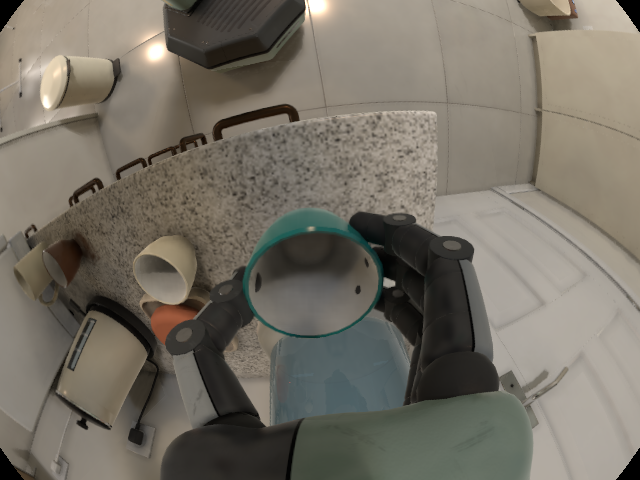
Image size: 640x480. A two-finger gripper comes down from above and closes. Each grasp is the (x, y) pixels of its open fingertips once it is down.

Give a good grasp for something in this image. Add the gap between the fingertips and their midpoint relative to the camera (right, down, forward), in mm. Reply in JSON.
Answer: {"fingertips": [[141, 240], [200, 286]], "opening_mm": 90, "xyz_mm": [-173, 28, 226]}

